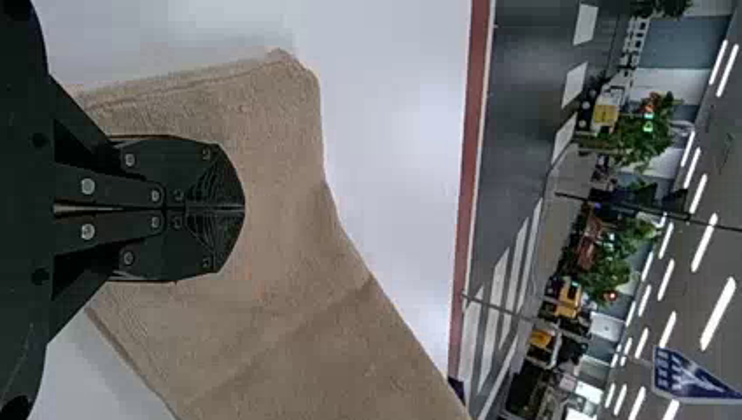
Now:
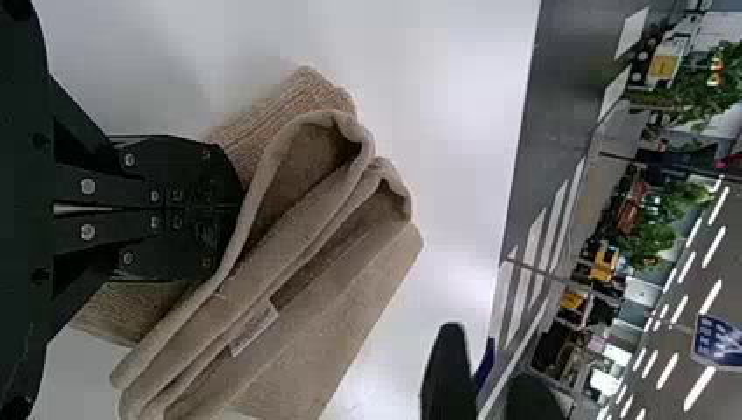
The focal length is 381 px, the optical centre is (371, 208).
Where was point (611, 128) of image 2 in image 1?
[564, 170]
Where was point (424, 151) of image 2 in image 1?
[360, 206]
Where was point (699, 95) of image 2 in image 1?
[637, 139]
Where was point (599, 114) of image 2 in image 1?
[552, 157]
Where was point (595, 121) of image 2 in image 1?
[549, 164]
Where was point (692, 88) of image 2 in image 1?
[631, 133]
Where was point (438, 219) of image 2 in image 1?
[380, 269]
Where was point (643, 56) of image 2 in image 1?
[586, 105]
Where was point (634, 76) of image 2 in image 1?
[580, 122]
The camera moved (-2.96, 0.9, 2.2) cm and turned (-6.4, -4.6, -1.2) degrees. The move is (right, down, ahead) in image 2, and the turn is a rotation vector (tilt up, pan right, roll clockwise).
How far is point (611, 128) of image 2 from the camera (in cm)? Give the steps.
Match in image 1: (564, 170)
Lens distortion: small
With the camera's turn undone = (564, 170) rotated by (6.4, 4.6, 1.2) degrees = (609, 128)
Disparity in x = 609 − 611 = -2 px, too small to triangulate
Estimated depth ≈ 647.8 cm
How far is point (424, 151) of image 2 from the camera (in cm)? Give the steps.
Match in image 1: (360, 206)
Lens distortion: small
With the camera's turn undone = (360, 206) rotated by (6.4, 4.6, 1.2) degrees = (391, 163)
Disparity in x = 391 − 424 = -33 px
Pixels from centre = 391 − 371 = 20 px
Depth = (focal length × move right − pixels from centre × move ahead) ÷ disparity = (381 × (-2.96) − 20 × 2.2) ÷ (-33) = (-1127.76 − 44) ÷ (-33) = -1171.76 ÷ (-33) = 35.5 cm
